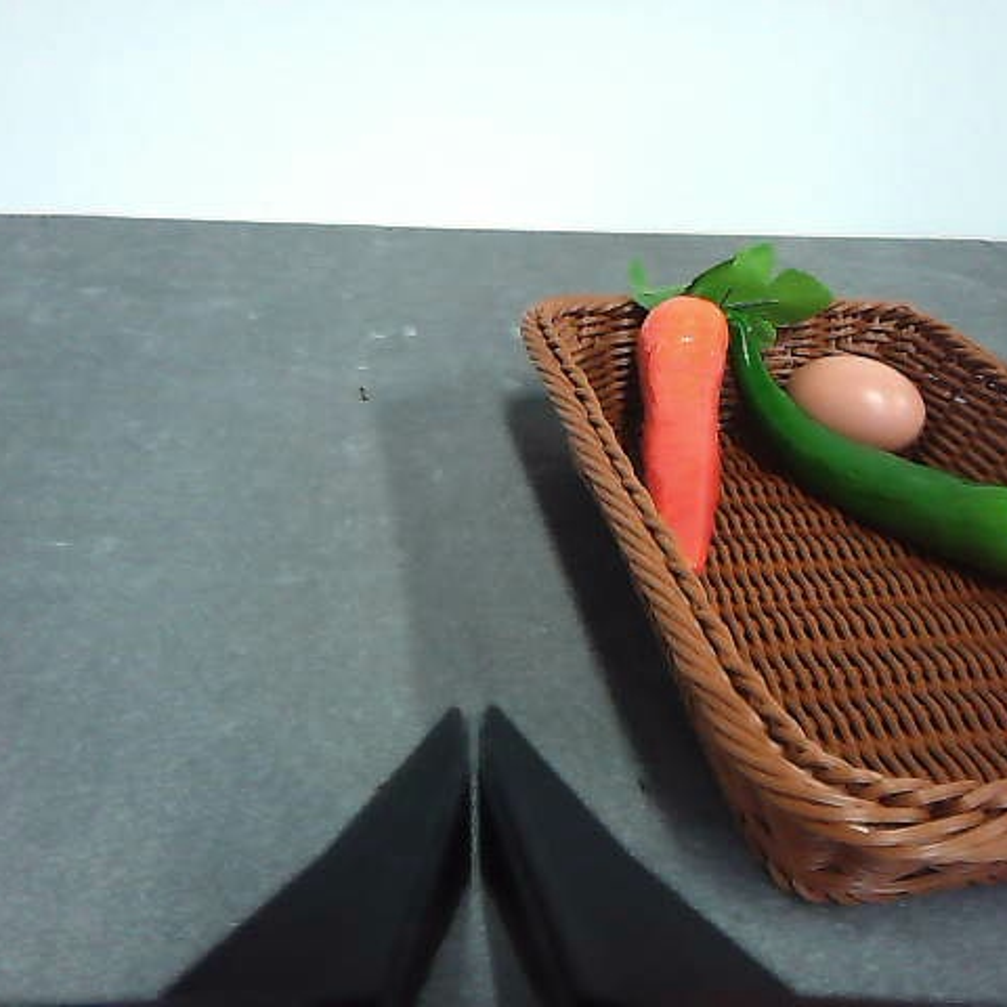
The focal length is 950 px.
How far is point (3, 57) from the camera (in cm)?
62.2
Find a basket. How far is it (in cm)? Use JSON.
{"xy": [796, 779], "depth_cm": 19.7}
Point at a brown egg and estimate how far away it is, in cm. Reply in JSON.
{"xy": [856, 399], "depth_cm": 40.7}
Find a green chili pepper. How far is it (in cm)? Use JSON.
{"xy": [898, 491], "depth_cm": 36.0}
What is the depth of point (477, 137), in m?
0.693
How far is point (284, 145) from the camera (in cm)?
67.7
